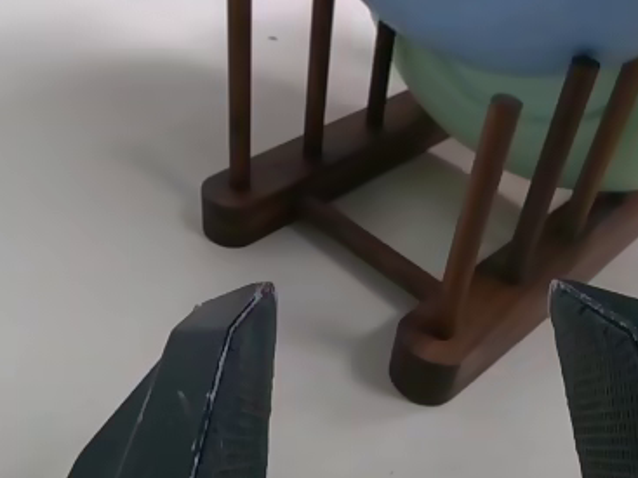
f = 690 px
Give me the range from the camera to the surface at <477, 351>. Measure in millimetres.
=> 202mm
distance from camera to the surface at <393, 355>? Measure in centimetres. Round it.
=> 21cm
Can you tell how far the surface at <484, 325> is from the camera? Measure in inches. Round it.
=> 8in
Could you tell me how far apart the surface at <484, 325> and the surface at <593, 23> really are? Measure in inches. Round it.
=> 4in
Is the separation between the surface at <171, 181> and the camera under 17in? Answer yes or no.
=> yes
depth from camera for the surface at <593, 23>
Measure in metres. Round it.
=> 0.17m
